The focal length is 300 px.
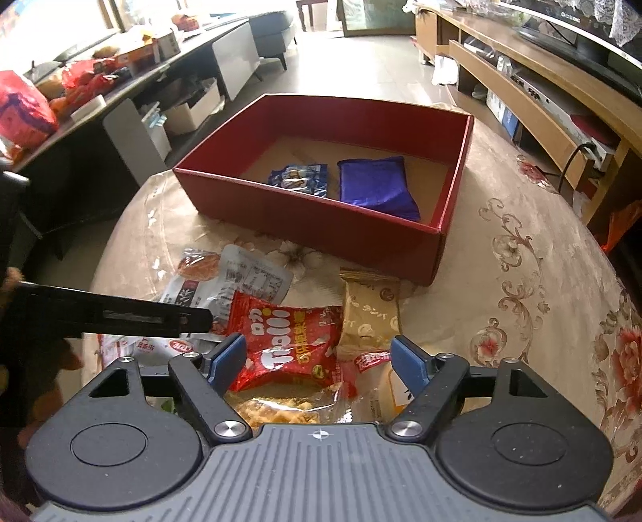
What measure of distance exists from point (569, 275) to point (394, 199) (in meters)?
0.19

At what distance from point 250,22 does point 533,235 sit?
1715 millimetres

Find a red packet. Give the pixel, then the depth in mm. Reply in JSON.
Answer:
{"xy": [287, 341], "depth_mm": 216}

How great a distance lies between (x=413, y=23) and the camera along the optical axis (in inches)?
72.80

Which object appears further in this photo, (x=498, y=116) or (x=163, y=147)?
(x=163, y=147)

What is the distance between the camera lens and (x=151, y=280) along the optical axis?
0.29 m

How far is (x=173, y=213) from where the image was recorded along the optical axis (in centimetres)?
35.1

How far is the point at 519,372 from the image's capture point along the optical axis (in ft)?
0.24

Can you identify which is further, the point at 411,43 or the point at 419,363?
the point at 411,43

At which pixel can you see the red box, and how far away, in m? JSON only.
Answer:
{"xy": [321, 219], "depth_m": 0.232}

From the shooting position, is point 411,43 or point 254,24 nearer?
point 254,24

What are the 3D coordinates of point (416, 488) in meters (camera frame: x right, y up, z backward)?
(0.016, -0.036, -0.039)

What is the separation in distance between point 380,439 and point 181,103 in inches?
40.62

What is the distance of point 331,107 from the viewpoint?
33.6 centimetres

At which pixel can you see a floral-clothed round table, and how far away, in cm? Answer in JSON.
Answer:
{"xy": [521, 282], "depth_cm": 22.3}

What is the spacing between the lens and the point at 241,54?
3.530 feet

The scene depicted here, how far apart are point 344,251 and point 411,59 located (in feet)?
5.90

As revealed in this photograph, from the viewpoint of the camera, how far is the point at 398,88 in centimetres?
113.6

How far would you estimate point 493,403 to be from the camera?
6.1cm

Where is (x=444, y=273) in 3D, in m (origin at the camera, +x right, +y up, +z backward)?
(0.106, -0.002, -0.242)
